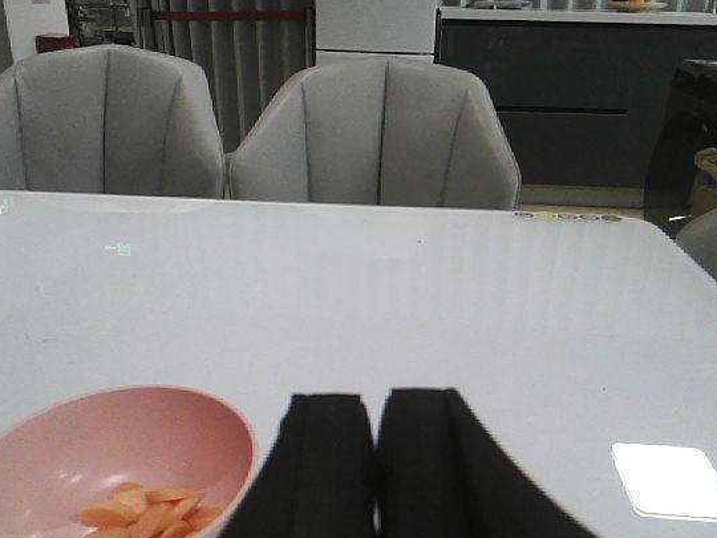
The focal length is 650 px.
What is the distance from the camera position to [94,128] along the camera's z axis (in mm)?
1182

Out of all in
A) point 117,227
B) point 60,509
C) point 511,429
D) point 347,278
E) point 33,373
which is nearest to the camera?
point 60,509

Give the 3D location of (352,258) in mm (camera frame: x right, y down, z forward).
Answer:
(-6, -11, 703)

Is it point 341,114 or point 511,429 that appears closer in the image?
point 511,429

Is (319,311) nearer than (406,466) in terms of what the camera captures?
No

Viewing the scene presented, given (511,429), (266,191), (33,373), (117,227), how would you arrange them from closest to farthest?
(511,429) → (33,373) → (117,227) → (266,191)

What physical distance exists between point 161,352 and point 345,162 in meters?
0.69

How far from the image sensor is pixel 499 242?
2.479 feet

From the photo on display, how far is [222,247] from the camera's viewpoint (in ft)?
2.38

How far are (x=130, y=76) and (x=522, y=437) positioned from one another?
1.00 metres

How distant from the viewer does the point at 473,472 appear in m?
0.09

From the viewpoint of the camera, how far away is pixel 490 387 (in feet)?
1.57

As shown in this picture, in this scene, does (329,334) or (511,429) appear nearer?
(511,429)

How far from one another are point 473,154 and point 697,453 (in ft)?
2.31

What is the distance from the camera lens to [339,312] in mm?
585

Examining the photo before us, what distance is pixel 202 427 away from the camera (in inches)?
14.45

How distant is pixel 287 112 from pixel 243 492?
2.862 feet

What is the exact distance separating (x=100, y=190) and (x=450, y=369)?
2.987 ft

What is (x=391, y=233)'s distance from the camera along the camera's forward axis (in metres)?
0.78

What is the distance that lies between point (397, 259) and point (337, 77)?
1.821ft

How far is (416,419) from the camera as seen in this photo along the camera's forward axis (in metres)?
0.11

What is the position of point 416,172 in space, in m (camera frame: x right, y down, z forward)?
(0.100, -0.167, 1.123)

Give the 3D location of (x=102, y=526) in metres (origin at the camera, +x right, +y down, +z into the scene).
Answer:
(-0.131, 0.132, 0.339)
